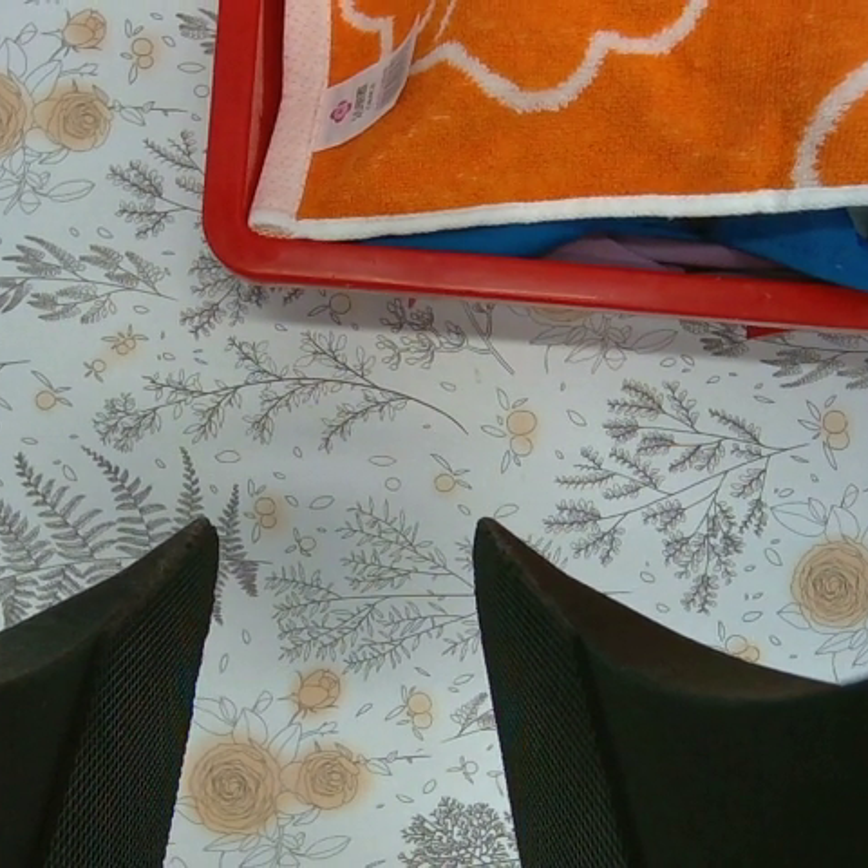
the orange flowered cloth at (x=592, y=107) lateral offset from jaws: 0.08 meters right
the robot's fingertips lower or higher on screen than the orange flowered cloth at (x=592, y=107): lower
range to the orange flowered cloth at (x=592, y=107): 0.22 meters
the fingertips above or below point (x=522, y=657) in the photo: above
